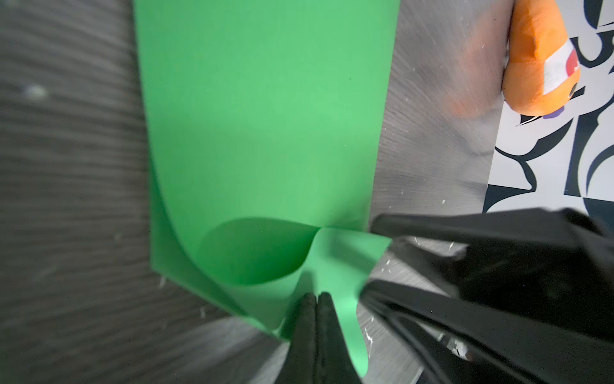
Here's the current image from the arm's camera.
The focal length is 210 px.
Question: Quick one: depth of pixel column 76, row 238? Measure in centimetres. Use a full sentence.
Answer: The depth of pixel column 76, row 238 is 4.2 centimeters.

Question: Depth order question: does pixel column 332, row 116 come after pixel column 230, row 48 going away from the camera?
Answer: Yes

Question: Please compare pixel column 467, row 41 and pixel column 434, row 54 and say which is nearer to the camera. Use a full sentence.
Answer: Comparing how far pixel column 467, row 41 and pixel column 434, row 54 are from the camera, the nearer is pixel column 434, row 54.

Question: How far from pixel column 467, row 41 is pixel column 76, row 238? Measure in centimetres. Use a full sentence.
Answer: Taking depth into account, pixel column 76, row 238 and pixel column 467, row 41 are 29.8 centimeters apart.

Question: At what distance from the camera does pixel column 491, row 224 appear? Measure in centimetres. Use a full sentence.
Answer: The distance between the lens and pixel column 491, row 224 is 10.5 centimeters.

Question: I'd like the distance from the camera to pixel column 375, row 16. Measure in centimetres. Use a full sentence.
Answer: Looking through the camera, pixel column 375, row 16 is about 9.2 centimeters away.

